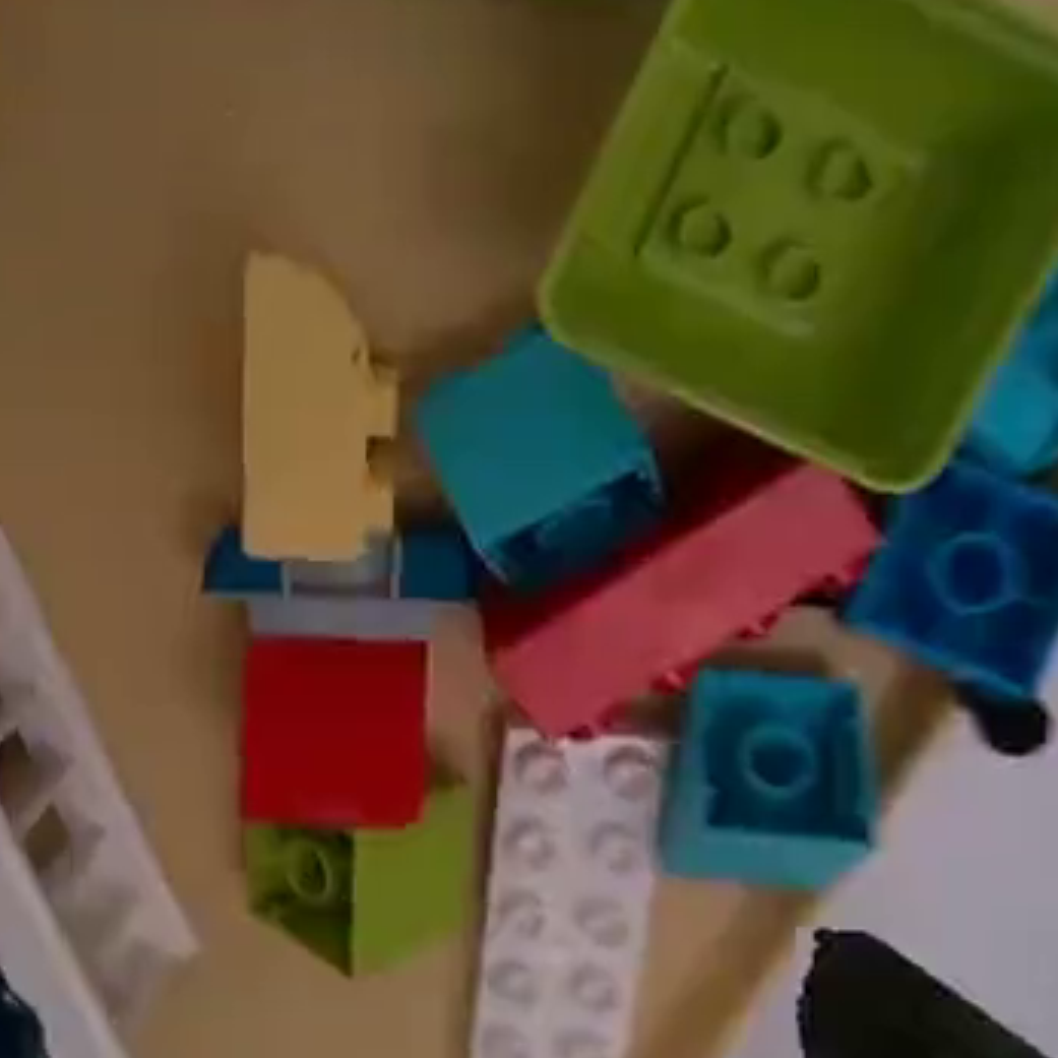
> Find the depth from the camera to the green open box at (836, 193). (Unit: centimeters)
The green open box at (836, 193) sits about 18.0 centimeters away.
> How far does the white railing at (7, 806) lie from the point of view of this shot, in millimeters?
That's 211 millimeters.
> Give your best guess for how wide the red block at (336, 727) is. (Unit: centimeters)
About 3.3 centimeters, judging by the image.
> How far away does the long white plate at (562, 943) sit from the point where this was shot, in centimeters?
I'd estimate 24.1 centimeters.
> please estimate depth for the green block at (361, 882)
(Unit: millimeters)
Roughly 219 millimeters.
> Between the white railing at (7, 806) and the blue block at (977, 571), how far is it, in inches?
About 6.8 inches.
